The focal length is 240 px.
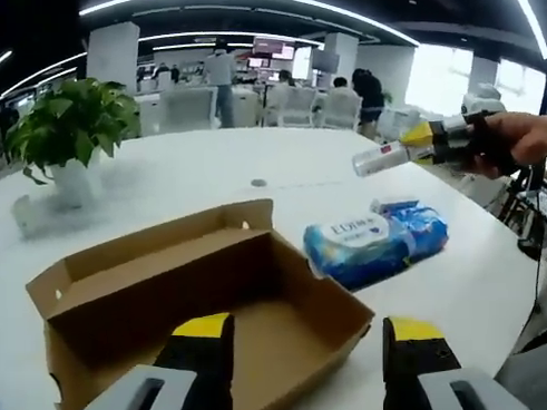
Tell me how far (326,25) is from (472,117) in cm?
661.7

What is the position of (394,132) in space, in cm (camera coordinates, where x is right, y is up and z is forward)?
(203.4, 128.9, 353.4)

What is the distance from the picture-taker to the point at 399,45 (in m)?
4.648

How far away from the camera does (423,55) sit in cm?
411.2

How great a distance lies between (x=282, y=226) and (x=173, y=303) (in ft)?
0.816

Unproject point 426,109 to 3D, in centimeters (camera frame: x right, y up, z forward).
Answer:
(341.9, 228.6, 430.5)

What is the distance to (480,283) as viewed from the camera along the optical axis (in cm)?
29.9

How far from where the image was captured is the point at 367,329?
18.4 cm

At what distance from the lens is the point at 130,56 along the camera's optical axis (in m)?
3.557

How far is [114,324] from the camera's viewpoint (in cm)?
19.4

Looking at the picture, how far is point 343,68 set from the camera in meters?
5.815

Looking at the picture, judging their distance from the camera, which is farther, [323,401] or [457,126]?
[457,126]

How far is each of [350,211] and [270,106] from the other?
276.2cm

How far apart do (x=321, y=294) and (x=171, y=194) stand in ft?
1.375

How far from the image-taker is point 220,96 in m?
2.616

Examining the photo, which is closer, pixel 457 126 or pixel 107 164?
pixel 457 126

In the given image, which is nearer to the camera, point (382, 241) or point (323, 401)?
point (323, 401)

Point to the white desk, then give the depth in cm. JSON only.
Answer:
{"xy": [470, 295], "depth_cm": 27.8}
